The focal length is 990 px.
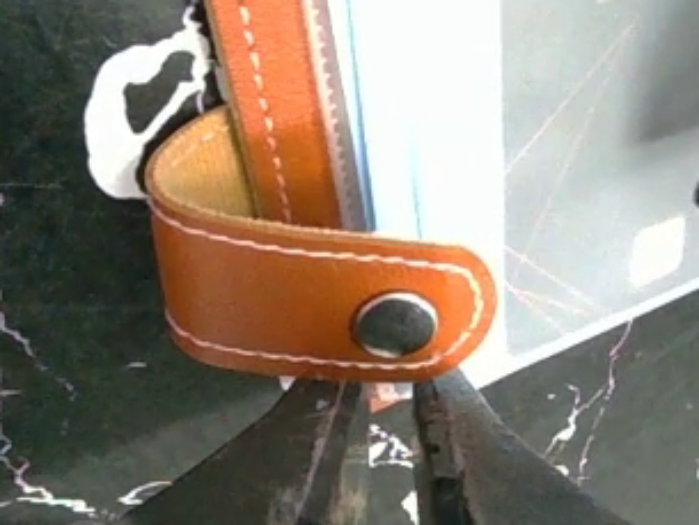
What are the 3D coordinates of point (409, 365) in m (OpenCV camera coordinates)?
(0.007, 0.012, 0.117)

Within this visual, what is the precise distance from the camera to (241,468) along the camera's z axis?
95mm

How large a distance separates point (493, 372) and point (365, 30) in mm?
69

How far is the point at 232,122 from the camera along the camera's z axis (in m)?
0.12

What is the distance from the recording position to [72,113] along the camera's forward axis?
11.1 cm

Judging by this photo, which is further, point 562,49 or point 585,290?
point 585,290

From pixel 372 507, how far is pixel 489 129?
0.09m

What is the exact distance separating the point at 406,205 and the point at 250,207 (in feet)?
0.07

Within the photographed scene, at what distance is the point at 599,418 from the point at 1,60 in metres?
0.14

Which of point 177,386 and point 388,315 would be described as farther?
point 177,386

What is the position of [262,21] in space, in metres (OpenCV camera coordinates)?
(-0.009, -0.026, 0.106)

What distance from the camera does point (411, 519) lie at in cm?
19.2

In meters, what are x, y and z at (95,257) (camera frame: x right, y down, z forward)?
(-0.031, -0.001, 0.124)

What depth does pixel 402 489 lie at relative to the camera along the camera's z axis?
185 mm

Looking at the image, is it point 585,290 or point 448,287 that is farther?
point 585,290

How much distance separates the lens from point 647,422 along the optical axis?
0.21 m

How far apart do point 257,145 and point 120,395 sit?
0.04 m

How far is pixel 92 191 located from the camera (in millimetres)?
118

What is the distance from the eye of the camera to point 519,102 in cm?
12.3

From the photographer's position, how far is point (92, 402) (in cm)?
13.8
